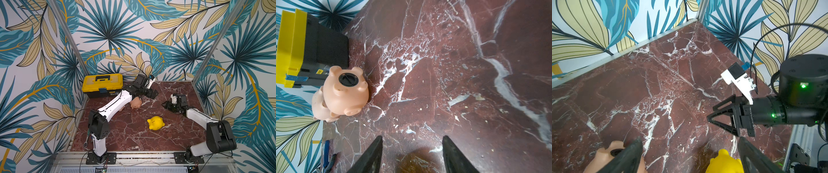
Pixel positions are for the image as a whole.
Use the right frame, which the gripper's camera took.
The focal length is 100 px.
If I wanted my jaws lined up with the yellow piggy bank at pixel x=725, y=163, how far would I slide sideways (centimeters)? Right 9.0 centimeters.
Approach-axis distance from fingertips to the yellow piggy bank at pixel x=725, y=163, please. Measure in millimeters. 71 millimeters.
